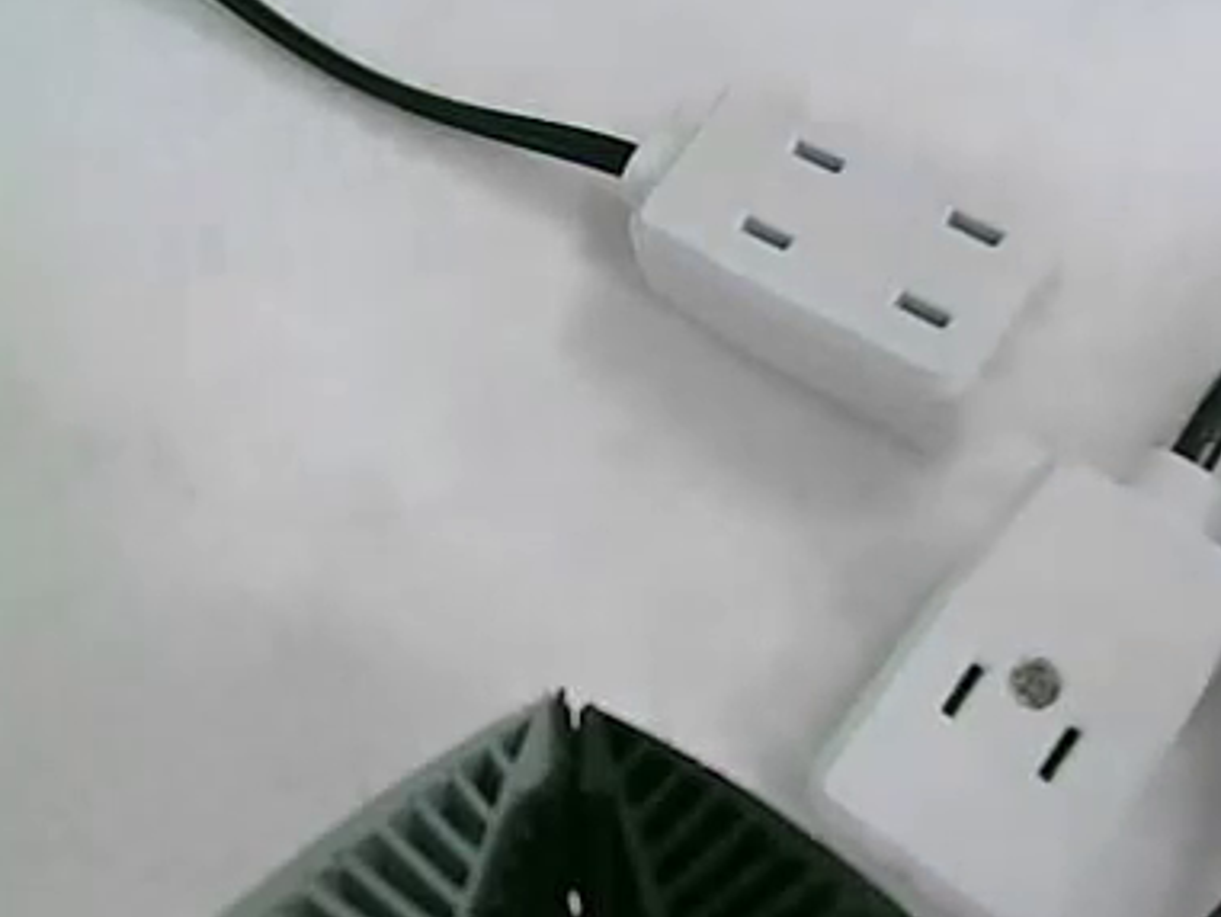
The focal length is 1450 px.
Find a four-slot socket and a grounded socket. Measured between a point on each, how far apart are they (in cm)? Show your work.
Four-slot socket: pixel (844, 254), depth ≈ 15.5 cm
Grounded socket: pixel (1033, 694), depth ≈ 14.1 cm
Difference across the image ≈ 4.7 cm
Depth difference = 15.5 - 14.1 = 1.4 cm
Straight-line distance = √(difference across the image² + depth difference²) = √(4.7² + 1.4²) = 4.9 cm
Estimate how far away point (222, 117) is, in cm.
18.7
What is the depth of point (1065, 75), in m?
0.174
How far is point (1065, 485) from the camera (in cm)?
14.7
